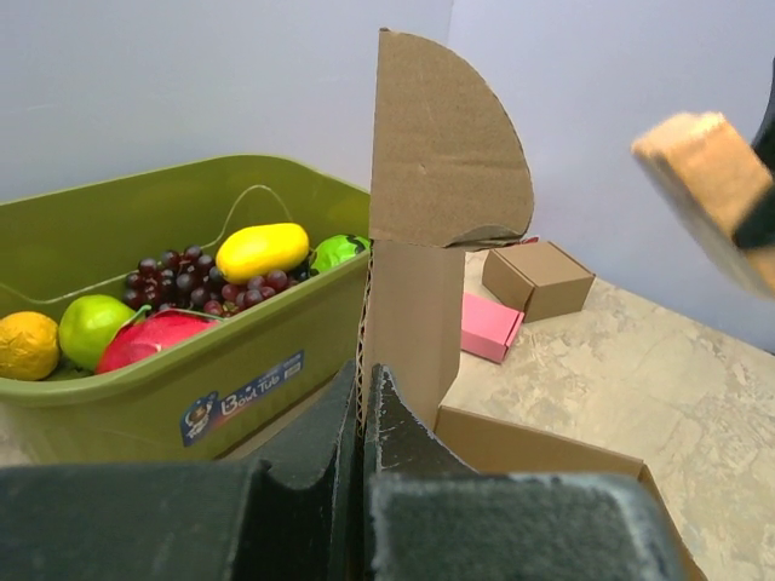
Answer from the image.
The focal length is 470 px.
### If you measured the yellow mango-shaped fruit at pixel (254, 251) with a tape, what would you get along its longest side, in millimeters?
106 millimeters

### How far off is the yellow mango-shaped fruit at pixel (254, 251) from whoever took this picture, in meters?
0.502 meters

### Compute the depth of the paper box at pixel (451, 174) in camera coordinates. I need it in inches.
4.8 inches

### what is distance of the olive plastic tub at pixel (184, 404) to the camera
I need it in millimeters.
327 millimeters

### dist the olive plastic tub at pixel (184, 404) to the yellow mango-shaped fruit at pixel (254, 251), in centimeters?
21.4 centimeters

